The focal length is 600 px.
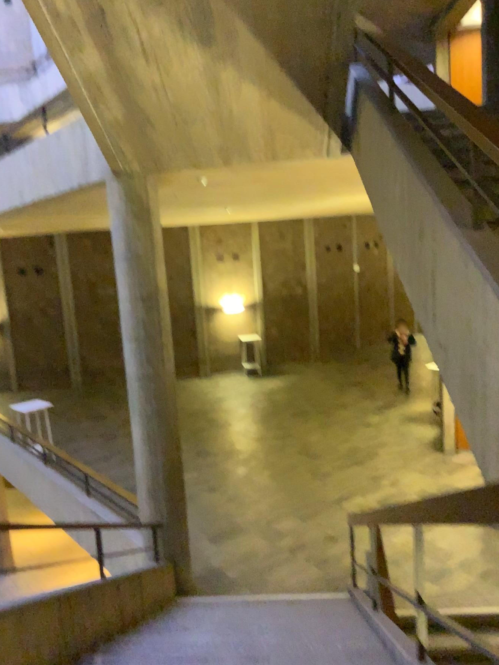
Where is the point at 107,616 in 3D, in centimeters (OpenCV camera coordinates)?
(-99, 199, 417)

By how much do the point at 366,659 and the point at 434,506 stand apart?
221 centimetres

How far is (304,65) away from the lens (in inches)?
184

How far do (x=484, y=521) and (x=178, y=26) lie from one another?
3.83 metres

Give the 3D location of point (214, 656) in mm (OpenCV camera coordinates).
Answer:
(-224, 2077, 3839)

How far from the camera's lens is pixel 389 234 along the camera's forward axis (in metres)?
4.33

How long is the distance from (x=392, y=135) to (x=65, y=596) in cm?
349

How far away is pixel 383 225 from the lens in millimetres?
4409

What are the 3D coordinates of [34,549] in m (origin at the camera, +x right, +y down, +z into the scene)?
(-1.19, 1.20, 3.29)

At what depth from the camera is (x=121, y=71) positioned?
4.63 meters

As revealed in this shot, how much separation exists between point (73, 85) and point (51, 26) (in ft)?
1.97

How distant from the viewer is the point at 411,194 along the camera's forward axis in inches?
128

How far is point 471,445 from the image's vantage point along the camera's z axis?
8.25ft

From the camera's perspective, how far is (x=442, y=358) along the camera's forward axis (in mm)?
2909

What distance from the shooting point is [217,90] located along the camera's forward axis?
492 cm

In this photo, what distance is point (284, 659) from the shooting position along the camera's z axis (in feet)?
12.3

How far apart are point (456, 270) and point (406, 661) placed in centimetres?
217

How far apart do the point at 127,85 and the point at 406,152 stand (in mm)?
2425
